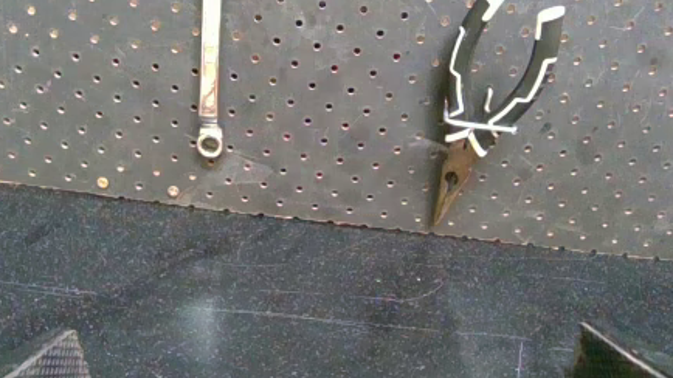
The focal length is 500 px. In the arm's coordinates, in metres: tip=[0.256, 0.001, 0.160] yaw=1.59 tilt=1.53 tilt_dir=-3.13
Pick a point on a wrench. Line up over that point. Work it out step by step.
Wrench: pixel (210, 24)
Where the gripper would land: below the picture
Gap right in the picture ≈ -0.082 m
Gap up in the picture ≈ 0.250 m
Picture right, in the arm's axes = (cos(yaw), sin(yaw)) = (cos(1.59), sin(1.59)) = (-0.019, 1.000)
Picture up, in the arm's axes = (-sin(yaw), cos(yaw)) = (-1.000, -0.019)
Move = gap right × picture right + gap up × picture up = -0.082 × (-0.019, 1.000) + 0.250 × (-1.000, -0.019) = (-0.248, -0.087) m
Target = tip + move = (0.256, 0.001) + (-0.248, -0.087) = (0.008, -0.086) m
Distance to move = √((-0.248)² + (-0.087)²) = 0.263 m
Already lined up (within 0.02 m)? 0.263 ≥ 0.02, so no
